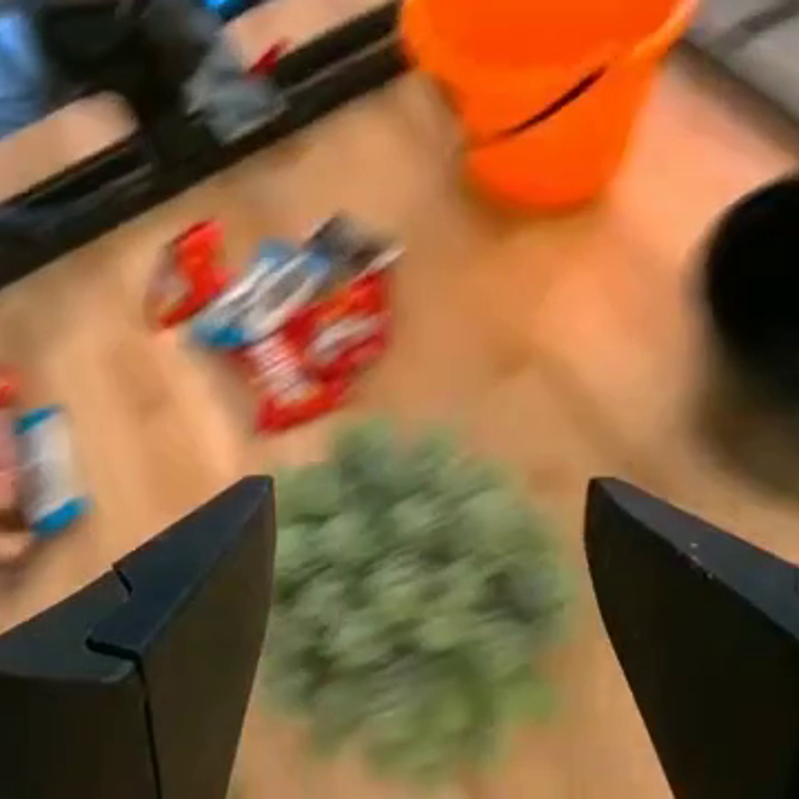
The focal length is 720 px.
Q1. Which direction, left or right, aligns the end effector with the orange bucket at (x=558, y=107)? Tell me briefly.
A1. My answer: right.

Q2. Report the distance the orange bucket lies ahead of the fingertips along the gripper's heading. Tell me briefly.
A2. Roughly 0.332 meters.

